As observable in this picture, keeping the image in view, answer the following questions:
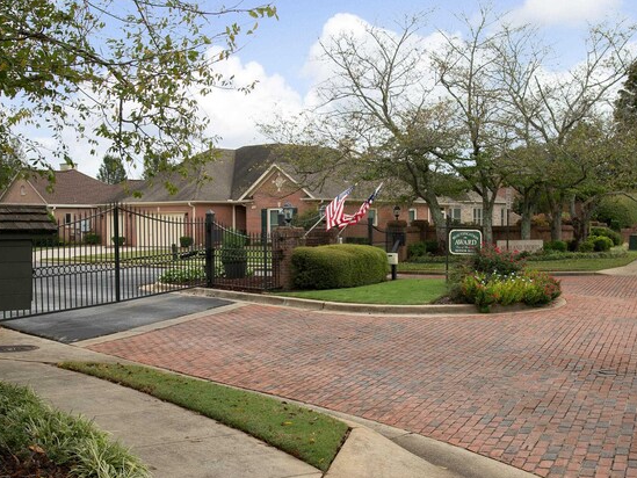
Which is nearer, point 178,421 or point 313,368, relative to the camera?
point 178,421

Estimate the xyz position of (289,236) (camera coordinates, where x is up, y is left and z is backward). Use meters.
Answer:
(0.07, 0.73, -17.17)

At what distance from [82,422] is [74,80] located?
4.40 meters

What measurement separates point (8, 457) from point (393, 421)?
12.1ft

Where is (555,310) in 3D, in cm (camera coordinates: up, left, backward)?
(-152, -505, -1434)

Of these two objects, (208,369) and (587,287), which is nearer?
(208,369)

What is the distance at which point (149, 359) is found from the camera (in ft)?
34.2

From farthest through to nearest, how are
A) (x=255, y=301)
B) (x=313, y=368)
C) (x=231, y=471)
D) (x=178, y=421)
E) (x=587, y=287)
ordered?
1. (x=587, y=287)
2. (x=255, y=301)
3. (x=313, y=368)
4. (x=178, y=421)
5. (x=231, y=471)

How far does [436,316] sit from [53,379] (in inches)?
311

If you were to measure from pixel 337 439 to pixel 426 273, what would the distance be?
19.8 m

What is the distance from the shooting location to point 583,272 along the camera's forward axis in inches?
937

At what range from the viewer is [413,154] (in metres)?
27.2

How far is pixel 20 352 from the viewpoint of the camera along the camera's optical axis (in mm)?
10794

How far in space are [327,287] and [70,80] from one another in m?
10.2

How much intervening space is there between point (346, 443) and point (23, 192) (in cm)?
4899

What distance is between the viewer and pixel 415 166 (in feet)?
94.7

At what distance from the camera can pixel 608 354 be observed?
9.81 meters

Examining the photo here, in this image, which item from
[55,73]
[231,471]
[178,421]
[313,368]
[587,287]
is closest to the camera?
[231,471]

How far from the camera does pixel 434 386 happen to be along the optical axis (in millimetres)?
8326

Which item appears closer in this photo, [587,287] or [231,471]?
[231,471]

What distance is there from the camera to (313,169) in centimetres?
2806

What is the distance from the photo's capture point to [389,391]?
8216 millimetres

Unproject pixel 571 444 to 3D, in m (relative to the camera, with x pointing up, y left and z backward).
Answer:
(-1.89, -2.32, -6.17)
